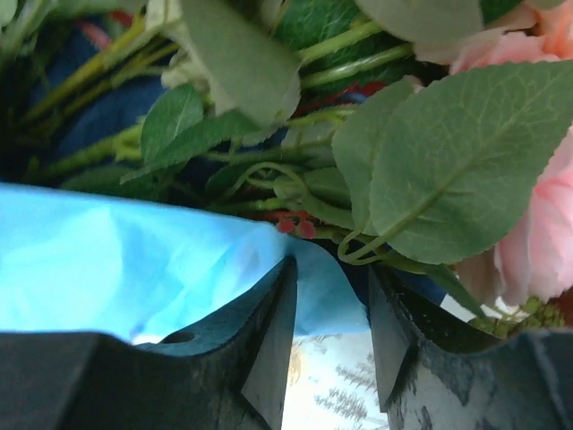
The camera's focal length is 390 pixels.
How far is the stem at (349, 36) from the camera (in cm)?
11.6
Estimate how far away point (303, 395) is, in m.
0.18
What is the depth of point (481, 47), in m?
0.11
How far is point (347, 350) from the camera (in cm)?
17.1
